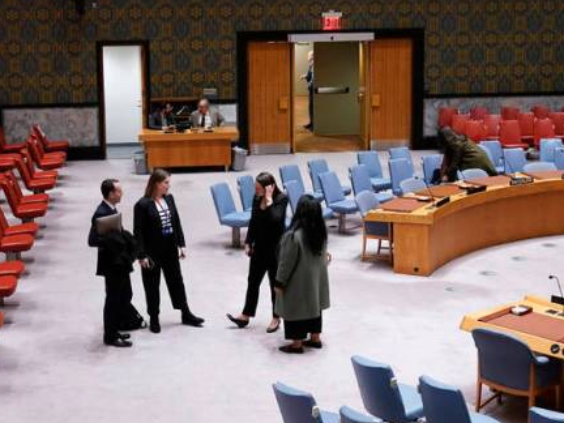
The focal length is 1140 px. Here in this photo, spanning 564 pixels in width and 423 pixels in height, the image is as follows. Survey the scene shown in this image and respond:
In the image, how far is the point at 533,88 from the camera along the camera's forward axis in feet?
66.8

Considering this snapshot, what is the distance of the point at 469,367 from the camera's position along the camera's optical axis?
31.5 feet

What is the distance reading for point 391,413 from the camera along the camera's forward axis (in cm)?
784

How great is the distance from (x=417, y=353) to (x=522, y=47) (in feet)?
37.7

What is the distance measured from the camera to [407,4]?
19.8 meters

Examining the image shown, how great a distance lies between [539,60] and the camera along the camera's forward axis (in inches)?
798

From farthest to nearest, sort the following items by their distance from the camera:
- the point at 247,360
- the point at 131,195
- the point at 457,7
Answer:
the point at 457,7
the point at 131,195
the point at 247,360

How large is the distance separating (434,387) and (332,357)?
2592mm

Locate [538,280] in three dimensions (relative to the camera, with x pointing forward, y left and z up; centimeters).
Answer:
(1241, -277, -74)

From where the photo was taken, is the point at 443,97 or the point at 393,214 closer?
the point at 393,214

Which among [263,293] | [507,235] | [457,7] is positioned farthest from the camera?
[457,7]

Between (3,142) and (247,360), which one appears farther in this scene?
(3,142)

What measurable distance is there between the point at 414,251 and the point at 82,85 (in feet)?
29.4

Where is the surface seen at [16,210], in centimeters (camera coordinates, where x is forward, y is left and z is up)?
(1330, 313, 1)

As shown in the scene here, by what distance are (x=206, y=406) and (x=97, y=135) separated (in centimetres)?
1140

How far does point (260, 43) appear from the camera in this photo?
774 inches

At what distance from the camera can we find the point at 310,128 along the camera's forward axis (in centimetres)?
2307

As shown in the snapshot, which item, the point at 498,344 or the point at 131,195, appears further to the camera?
the point at 131,195

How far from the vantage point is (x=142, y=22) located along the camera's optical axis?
19304mm

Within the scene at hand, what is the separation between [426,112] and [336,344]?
35.1 ft

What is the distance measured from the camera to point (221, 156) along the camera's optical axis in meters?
18.4

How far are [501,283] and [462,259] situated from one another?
1.02 m

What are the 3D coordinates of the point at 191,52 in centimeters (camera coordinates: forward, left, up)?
(1950, 157, 273)
